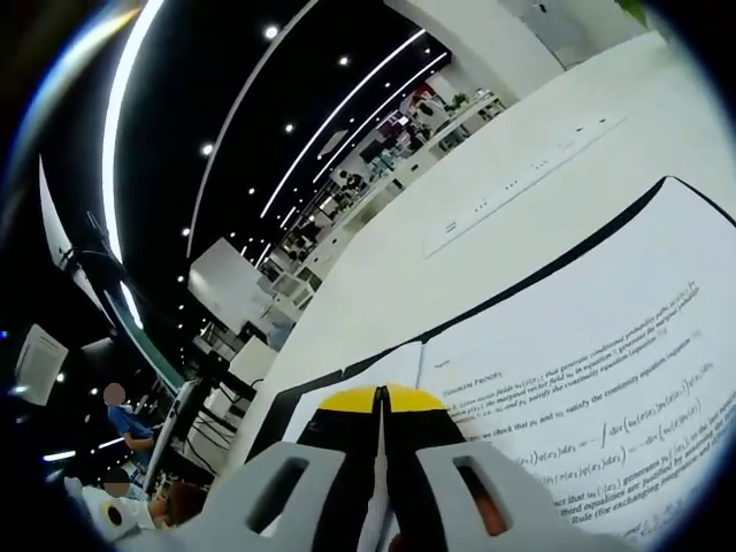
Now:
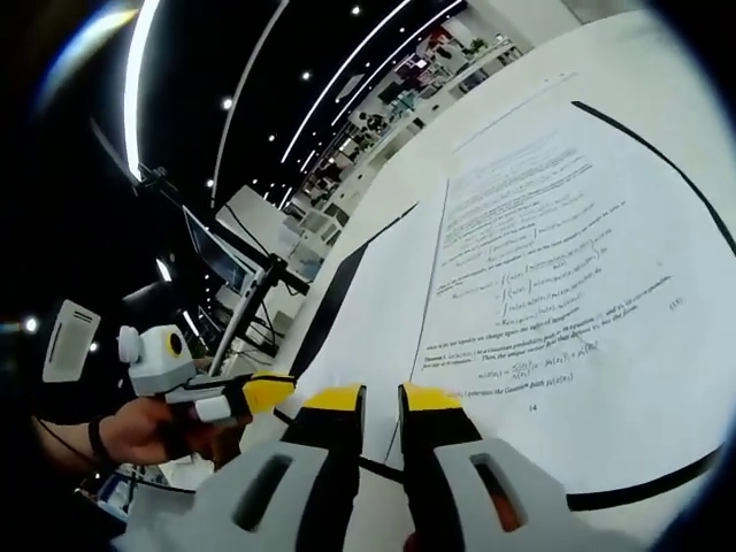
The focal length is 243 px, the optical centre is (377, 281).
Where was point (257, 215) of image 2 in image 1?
[230, 272]
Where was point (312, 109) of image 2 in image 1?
[293, 165]
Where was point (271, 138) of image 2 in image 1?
[251, 191]
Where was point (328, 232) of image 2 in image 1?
[300, 297]
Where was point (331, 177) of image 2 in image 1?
[309, 237]
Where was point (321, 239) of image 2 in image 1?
[293, 304]
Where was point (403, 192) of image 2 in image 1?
[364, 306]
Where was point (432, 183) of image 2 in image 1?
[407, 315]
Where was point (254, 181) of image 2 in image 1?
[232, 234]
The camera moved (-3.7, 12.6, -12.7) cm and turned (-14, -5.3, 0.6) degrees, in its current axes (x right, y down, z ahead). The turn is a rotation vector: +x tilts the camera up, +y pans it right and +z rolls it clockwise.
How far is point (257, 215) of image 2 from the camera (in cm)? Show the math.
In image 1: (230, 272)
Lens distortion: too large to triangulate
Depth ≈ 427.1 cm
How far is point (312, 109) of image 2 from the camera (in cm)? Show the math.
In image 1: (293, 165)
Lens distortion: too large to triangulate
Depth ≈ 415.5 cm
